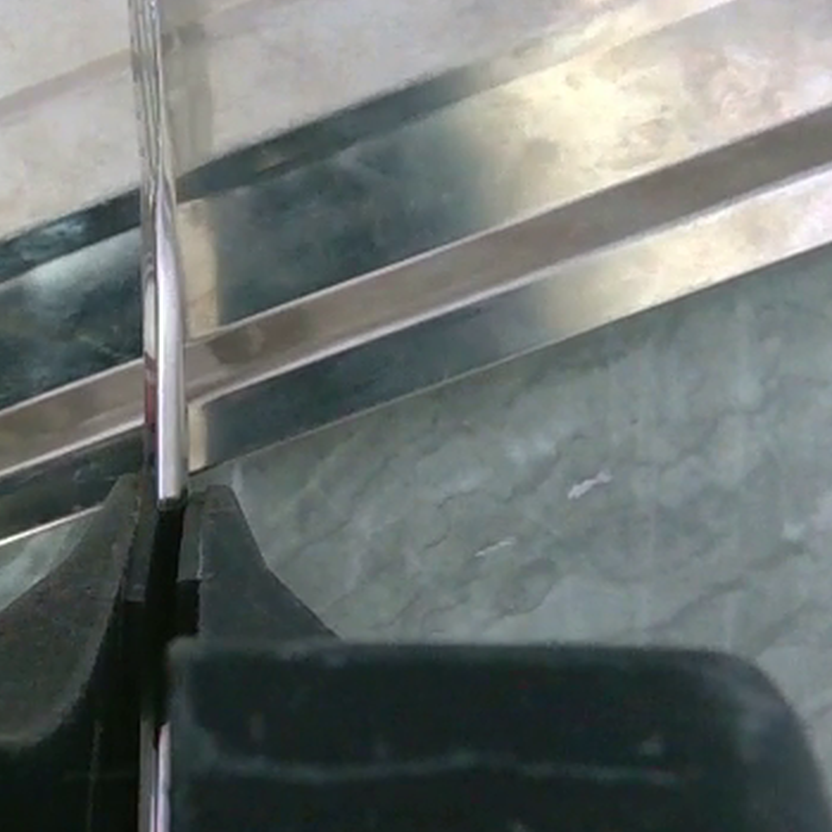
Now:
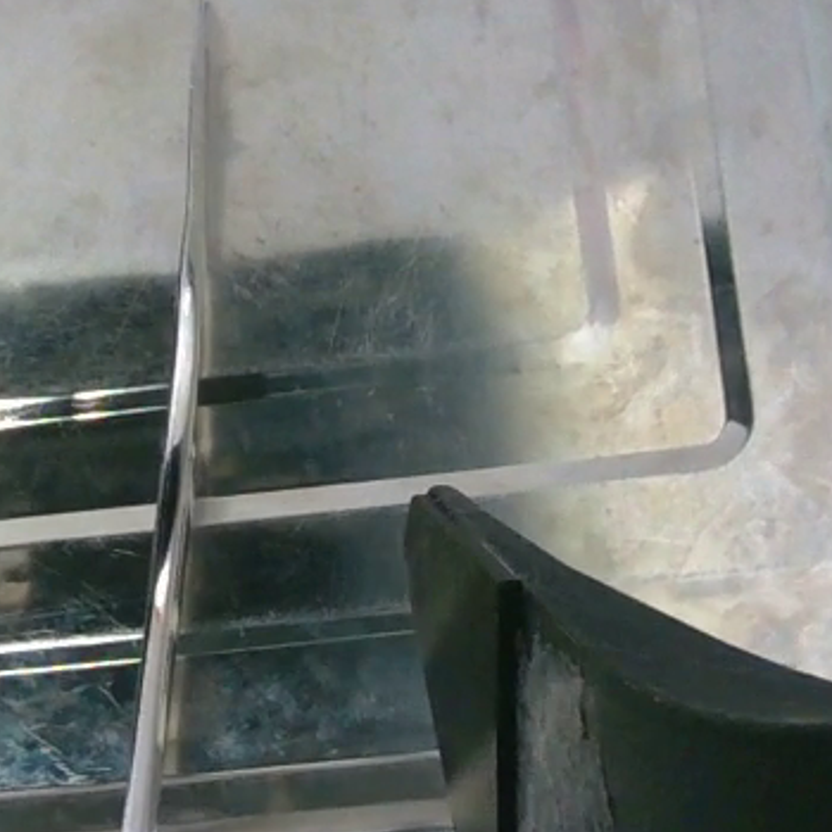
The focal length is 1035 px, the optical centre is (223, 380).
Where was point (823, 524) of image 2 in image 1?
out of view
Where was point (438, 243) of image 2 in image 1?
out of view
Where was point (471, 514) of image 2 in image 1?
on the gripper
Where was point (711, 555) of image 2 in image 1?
out of view
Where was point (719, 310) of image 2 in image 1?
out of view
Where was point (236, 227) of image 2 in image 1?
out of view
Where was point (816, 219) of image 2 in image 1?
out of view
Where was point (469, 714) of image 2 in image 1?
on the gripper
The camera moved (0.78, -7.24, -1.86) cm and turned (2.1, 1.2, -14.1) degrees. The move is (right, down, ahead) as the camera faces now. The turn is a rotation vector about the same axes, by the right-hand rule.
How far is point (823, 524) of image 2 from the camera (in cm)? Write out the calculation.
Same point in image 1: out of view, so can't triangulate
Estimated depth ≈ 18.0 cm
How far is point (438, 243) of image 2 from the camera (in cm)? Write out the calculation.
Same point in image 1: out of view, so can't triangulate
Estimated depth ≈ 18.5 cm
